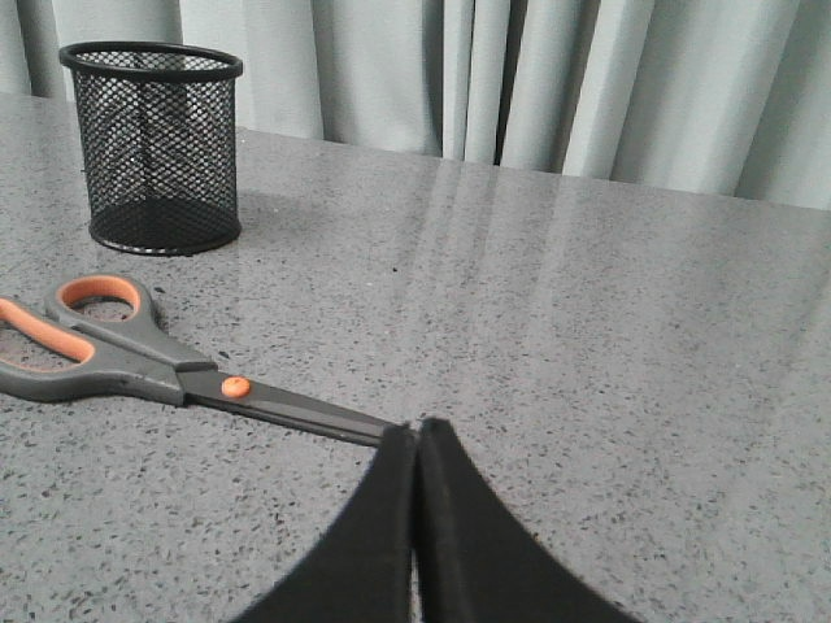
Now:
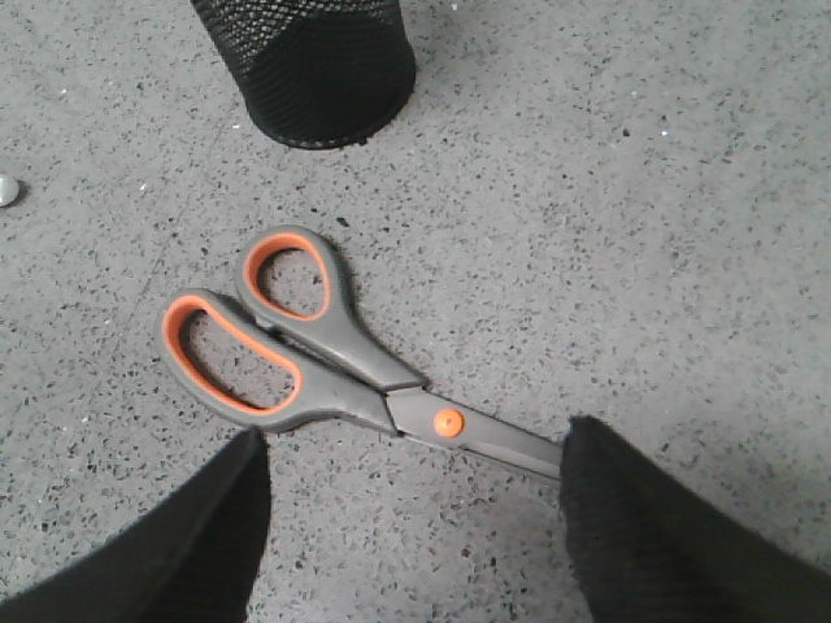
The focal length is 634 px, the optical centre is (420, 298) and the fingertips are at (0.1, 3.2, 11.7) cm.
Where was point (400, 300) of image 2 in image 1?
[203, 332]
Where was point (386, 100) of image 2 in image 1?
[213, 236]
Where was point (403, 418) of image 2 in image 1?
[191, 383]
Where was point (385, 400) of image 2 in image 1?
[176, 371]
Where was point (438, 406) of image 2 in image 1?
[227, 376]
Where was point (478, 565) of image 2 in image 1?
[248, 488]
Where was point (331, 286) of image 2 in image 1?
[141, 304]
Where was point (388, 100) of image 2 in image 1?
[215, 237]
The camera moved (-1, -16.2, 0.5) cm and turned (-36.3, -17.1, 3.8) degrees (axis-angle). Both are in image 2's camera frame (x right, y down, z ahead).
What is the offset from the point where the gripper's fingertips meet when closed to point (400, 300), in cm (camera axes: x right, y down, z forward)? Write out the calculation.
Same point in image 1: (203, 332)
Lens distortion: small
With the camera's turn undone = (203, 332) rotated by (36.3, 17.1, -3.8) degrees = (374, -97)
Parallax in y = -97 - 300 = -397 px
Pixels from centre = -97 - 298 = -395 px
Depth = (focal length * move down - pixels from centre * move ahead) / parallax = (634 * (-16.2) - (-395) * 0.5) / (-397) = (-10270.8 - (-197.5)) / (-397) = -10073.3 / (-397) = 25.4 cm
Right of the camera = (x - centre x) * depth / focal length = (400 - 420) * 25.4 / 634 = -0.8 cm
Down from the camera = (y - centre y) * depth / focal length = (300 - 298) * 25.4 / 634 = 0.1 cm
Offset = (right, down, depth) - fingertips = (-0.8, 0.1, 25.4) - (0.1, 3.2, 11.7) = (-0.9, -3.1, 13.7) cm
Between the fingers? no
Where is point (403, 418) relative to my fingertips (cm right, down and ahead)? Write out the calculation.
Same point in image 1: (191, 383)
Lens distortion: small
With the camera's turn undone = (191, 383) rotated by (36.3, 17.1, -3.8) degrees = (373, -33)
Parallax in y = -33 - 418 = -451 px
Pixels from centre = -33 - 298 = -331 px
Depth = (focal length * move down - pixels from centre * move ahead) / parallax = (634 * (-16.2) - (-331) * 0.5) / (-451) = (-10270.8 - (-165.5)) / (-451) = -10105.3 / (-451) = 22.4 cm
Right of the camera = (x - centre x) * depth / focal length = (403 - 420) * 22.4 / 634 = -0.6 cm
Down from the camera = (y - centre y) * depth / focal length = (418 - 298) * 22.4 / 634 = 4.2 cm
Offset = (right, down, depth) - fingertips = (-0.6, 4.2, 22.4) - (0.1, 3.2, 11.7) = (-0.7, 1.0, 10.7) cm
Between the fingers? no
